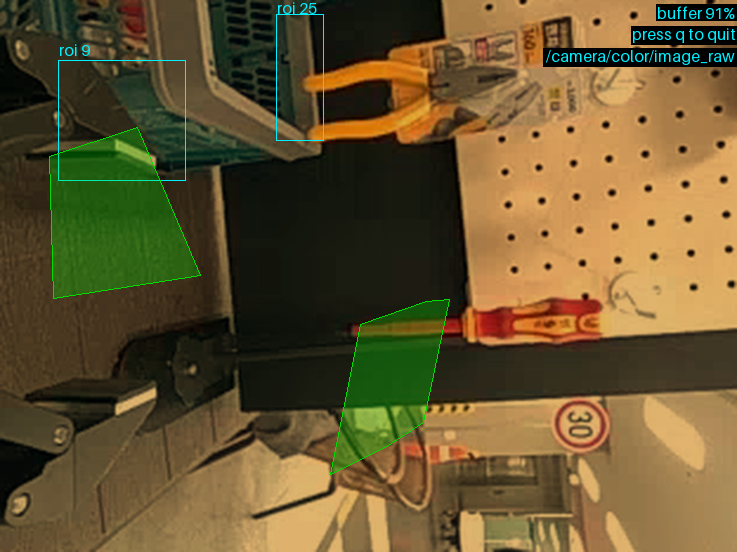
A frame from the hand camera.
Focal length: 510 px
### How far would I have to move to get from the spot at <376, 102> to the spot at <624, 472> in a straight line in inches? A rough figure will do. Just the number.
176

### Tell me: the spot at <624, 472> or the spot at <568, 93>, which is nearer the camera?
spot at <568, 93>

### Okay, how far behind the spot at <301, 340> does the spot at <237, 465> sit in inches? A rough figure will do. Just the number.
62

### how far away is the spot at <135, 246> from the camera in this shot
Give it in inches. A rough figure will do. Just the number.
17

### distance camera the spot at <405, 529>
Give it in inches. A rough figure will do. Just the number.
169

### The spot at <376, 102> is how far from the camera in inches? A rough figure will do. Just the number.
20

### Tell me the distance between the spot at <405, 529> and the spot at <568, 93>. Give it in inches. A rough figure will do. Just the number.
178

